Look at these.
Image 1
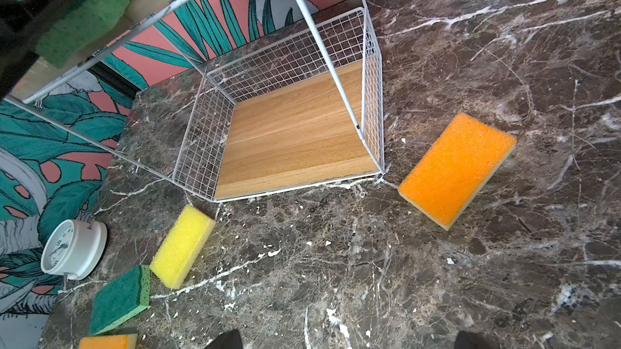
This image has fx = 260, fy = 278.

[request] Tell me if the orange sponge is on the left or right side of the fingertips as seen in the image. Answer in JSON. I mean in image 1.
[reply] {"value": "right"}
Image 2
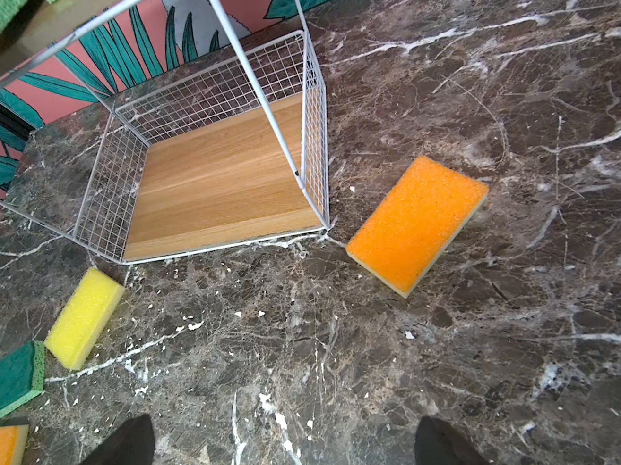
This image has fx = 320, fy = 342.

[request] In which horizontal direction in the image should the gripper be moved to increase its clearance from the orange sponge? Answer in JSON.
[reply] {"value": "left"}
